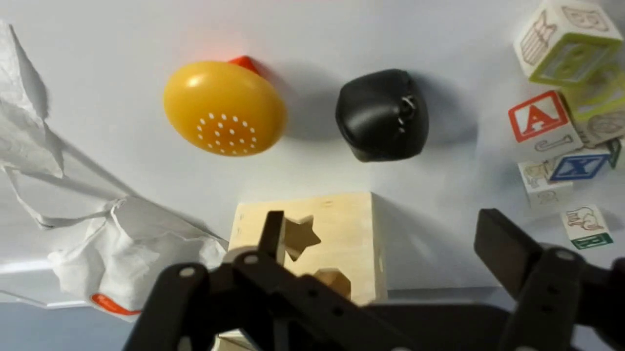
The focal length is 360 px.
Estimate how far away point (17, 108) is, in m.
0.274
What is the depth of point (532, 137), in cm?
22.6
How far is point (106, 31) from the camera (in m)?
0.218
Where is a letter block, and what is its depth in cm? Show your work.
Pixel: (543, 129)
Edges: (526, 101), (552, 158)
Size in pixels = sqrt((552 - 526)**2 + (158 - 101)**2) = 63 px
True size ~ 4.1 cm
Distance from the camera = focal length * true size / size in pixels = 360 * 4.1 / 63 = 23.4 cm
